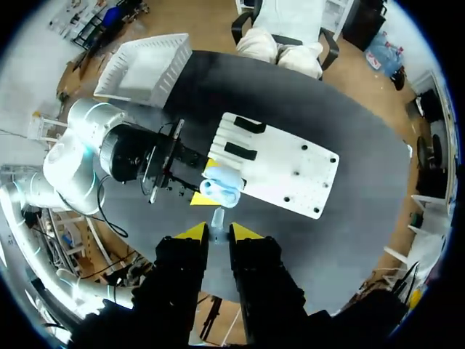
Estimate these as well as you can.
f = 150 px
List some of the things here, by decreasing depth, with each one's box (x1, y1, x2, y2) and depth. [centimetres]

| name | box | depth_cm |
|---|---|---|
| white plastic basket | [94, 33, 192, 108] | 40.4 |
| white plastic board | [209, 113, 339, 219] | 31.4 |

